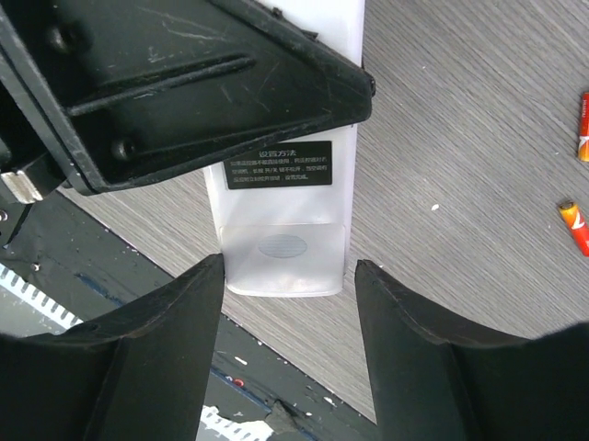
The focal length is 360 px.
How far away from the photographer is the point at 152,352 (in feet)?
0.239

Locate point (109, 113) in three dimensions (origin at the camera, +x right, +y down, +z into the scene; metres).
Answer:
(-0.051, -0.029, 0.097)

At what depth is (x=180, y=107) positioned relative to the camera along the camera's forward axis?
99 mm

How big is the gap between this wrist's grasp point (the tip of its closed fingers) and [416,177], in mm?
145

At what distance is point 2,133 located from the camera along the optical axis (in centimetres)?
8.8

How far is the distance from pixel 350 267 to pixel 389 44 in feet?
0.531

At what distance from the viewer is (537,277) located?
0.270m

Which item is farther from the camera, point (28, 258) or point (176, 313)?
point (28, 258)

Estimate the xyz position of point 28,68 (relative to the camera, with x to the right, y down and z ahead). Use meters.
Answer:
(-0.060, -0.034, 0.080)

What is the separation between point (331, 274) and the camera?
0.148 metres

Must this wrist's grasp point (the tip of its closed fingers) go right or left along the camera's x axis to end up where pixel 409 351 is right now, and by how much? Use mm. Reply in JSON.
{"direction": "right", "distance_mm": 27}

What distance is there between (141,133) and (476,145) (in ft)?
0.713

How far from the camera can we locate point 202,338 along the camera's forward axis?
11.1 centimetres

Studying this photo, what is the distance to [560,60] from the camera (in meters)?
0.217

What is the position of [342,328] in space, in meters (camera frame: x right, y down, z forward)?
(0.040, 0.094, 0.311)

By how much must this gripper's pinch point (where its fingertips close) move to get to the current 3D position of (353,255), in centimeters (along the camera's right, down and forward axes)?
(4.8, 1.0, 13.4)

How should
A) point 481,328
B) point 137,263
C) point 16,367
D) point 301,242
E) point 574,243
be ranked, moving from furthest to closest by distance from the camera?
point 137,263
point 574,243
point 301,242
point 481,328
point 16,367

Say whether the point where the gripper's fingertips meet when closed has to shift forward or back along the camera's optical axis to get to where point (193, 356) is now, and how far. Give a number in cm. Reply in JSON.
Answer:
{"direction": "back", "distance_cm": 4.7}

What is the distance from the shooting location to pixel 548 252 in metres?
0.262

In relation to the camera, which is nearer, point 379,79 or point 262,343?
point 379,79

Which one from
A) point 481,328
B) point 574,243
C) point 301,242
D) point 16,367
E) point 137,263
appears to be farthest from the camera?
point 137,263

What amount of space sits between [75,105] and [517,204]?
0.878 ft

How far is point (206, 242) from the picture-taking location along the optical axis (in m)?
0.296

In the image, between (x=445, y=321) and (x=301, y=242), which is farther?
(x=301, y=242)

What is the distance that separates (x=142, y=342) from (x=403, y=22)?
0.756 ft

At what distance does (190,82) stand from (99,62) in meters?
0.023

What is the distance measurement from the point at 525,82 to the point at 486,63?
0.028m
